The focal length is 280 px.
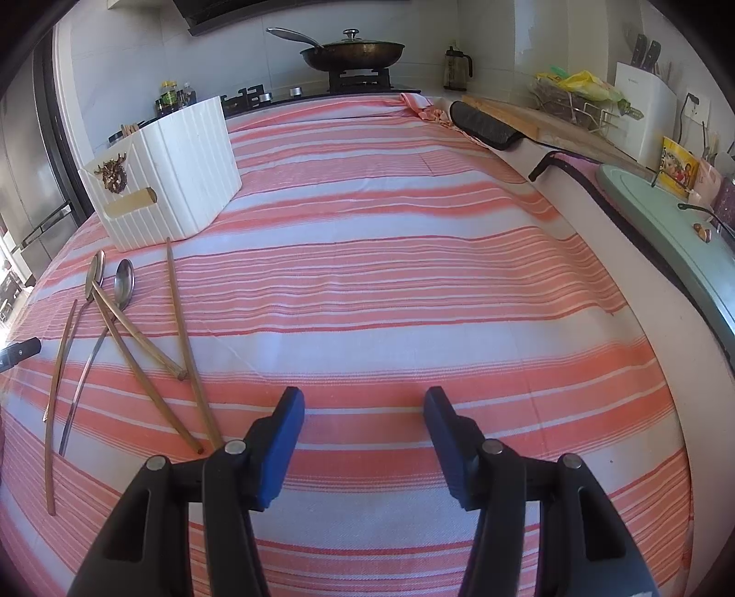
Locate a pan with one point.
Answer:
(354, 51)

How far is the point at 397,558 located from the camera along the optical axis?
0.078m

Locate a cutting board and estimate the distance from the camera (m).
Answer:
[542,123], 0.244 m

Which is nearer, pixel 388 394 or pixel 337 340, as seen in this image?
pixel 388 394

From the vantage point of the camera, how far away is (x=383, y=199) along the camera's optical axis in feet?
0.789

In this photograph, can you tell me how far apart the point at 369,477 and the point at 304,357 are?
6.9cm

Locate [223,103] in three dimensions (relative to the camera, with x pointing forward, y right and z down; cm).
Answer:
(67.6, -47.9, -73.8)

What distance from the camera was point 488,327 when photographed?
0.146 metres

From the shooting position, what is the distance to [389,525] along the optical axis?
0.089 meters

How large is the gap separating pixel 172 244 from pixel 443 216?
10.30 inches

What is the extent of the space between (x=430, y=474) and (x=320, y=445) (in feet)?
0.161

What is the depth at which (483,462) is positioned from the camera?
0.223 ft

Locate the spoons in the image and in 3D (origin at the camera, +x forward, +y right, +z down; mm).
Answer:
(123, 285), at (179, -209, -28)

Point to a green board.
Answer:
(680, 221)

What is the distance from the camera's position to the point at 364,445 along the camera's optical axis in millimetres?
113

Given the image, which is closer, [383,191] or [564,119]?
[383,191]

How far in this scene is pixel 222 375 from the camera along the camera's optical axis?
138 millimetres

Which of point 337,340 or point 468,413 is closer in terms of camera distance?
point 468,413

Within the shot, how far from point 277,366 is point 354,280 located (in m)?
0.072

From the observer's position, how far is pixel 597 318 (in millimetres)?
132

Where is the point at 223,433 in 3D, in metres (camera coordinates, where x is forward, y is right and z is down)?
(0.117, -0.068, 0.057)
